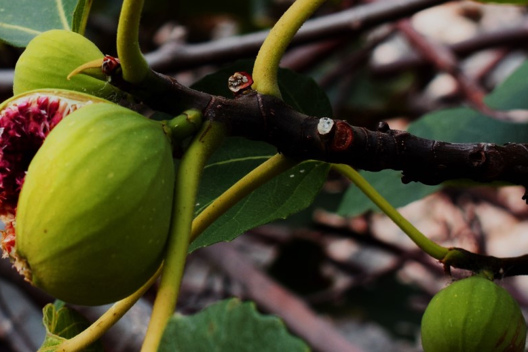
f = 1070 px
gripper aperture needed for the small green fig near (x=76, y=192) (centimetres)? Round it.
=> Approximately 5 centimetres.
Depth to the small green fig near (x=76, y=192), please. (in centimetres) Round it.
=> 21 centimetres, roughly.
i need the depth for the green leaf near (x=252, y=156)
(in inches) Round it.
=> Its depth is about 12 inches.
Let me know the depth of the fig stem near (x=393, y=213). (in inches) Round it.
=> Roughly 11 inches from the viewpoint.
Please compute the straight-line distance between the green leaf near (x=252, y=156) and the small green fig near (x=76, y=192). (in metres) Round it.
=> approx 0.09 metres
